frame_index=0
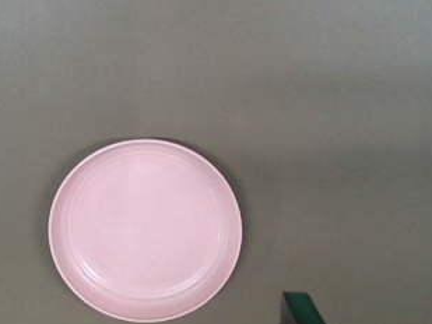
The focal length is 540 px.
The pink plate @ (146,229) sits 57.7 cm from the camera.
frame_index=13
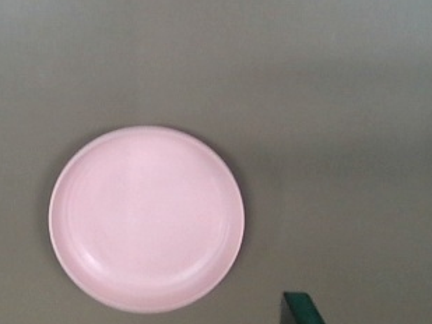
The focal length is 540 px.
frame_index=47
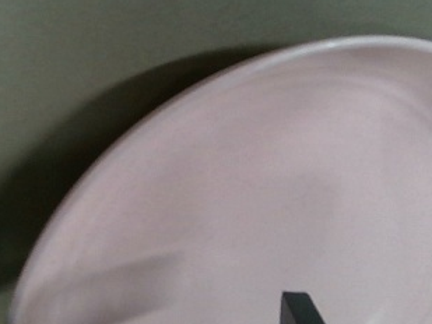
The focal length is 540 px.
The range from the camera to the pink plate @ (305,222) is 19.4 cm.
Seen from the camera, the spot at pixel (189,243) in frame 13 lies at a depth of 58.1 cm.
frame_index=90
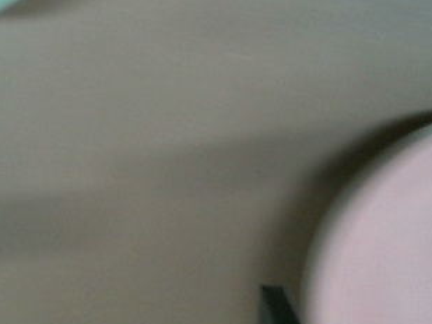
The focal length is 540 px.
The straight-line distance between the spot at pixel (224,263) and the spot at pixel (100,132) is 10.2 cm.
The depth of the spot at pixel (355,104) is 29.6 cm.
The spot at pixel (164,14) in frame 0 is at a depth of 52.7 cm.
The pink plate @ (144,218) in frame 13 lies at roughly 57.1 cm from the camera.
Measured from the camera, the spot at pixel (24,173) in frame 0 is 55.0 cm away.
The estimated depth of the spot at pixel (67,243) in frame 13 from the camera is 56.0 cm.
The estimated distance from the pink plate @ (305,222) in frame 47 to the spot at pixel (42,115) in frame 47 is 9.8 cm.
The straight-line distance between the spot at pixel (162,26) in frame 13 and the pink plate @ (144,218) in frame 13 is 19.9 cm.
